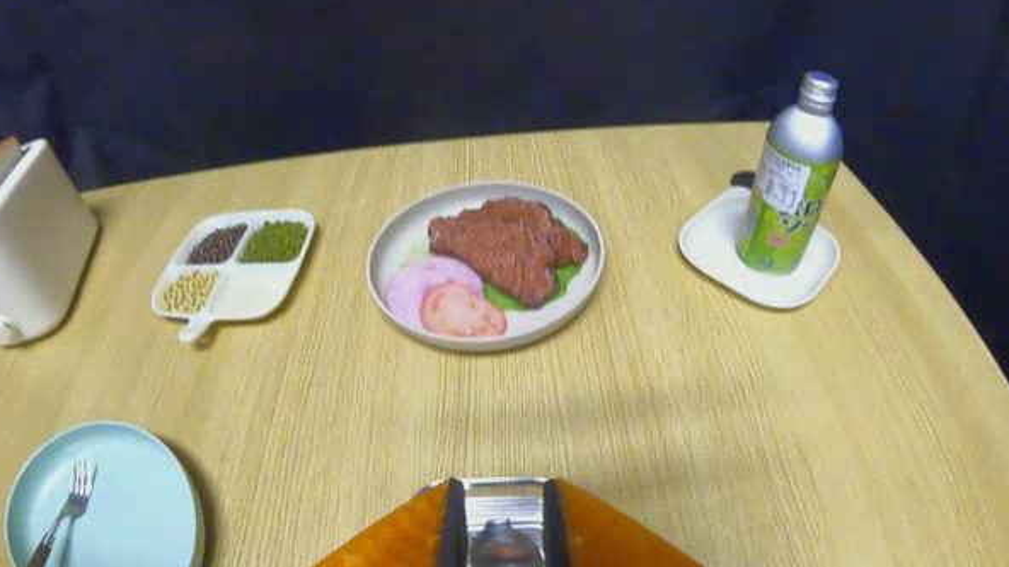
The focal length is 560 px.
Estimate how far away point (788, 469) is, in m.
0.320
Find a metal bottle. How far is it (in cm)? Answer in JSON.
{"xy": [805, 143], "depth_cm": 35.4}
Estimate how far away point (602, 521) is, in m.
0.117
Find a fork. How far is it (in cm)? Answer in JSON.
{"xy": [86, 467], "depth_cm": 33.0}
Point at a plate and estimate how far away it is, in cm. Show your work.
Location: (403, 237)
Opposite edges: (365, 266), (602, 266)
Apparent size = 602 - 365 = 237 px
Actual size ≈ 20.9 cm
Depth = focal length * actual size / apparent size = 560 * 20.9 / 237 = 49.4 cm
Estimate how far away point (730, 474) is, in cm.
32.4
